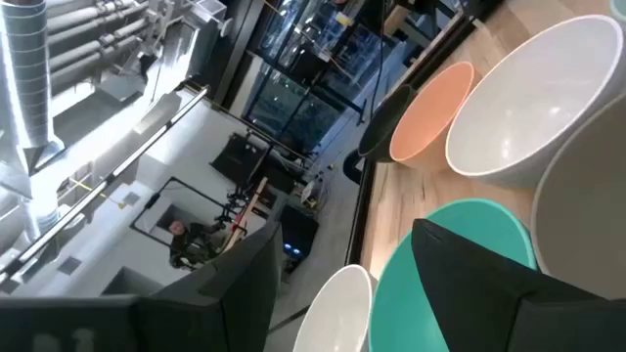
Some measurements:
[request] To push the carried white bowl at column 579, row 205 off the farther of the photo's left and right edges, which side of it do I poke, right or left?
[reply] right
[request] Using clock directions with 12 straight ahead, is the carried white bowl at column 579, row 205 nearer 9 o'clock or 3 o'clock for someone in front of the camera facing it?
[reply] 9 o'clock
